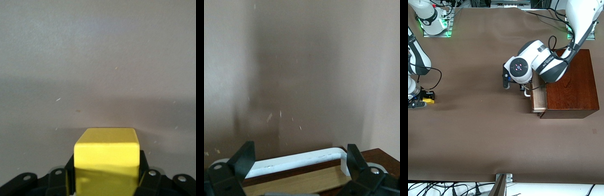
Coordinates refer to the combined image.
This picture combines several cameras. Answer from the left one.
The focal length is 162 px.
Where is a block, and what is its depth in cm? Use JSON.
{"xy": [106, 156], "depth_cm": 12.0}
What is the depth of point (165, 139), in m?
0.169
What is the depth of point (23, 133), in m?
0.174
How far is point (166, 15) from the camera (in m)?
0.149
